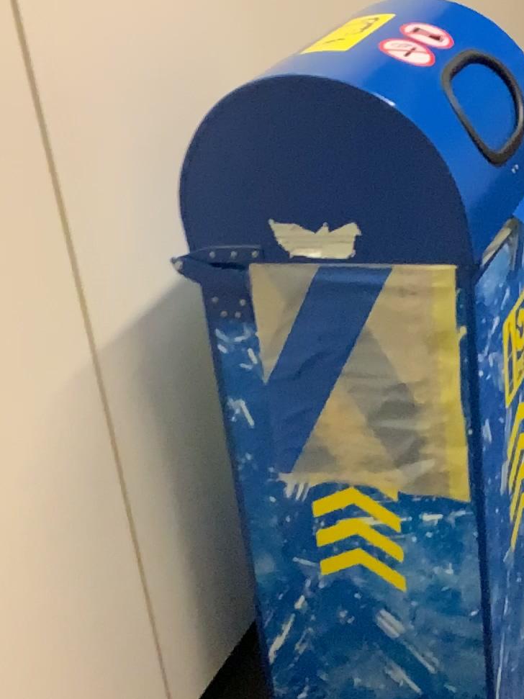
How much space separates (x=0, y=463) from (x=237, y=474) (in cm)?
37

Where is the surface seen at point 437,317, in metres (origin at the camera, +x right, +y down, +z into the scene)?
(0.21, -0.04, 1.34)

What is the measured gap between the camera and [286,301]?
143 centimetres

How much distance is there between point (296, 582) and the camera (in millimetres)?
1654

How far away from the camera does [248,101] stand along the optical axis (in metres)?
1.33

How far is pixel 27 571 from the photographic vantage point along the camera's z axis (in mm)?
1457

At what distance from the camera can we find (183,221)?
143 centimetres

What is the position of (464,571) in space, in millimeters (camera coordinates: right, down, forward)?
(277, 304, 1566)

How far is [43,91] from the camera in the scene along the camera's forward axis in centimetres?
137

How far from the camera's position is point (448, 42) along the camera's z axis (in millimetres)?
1397

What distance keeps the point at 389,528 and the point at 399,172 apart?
500mm

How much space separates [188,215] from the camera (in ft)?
4.66

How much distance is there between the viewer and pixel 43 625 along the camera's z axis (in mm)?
1497

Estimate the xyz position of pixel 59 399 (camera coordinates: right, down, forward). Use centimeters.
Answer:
(-25, 6, 148)
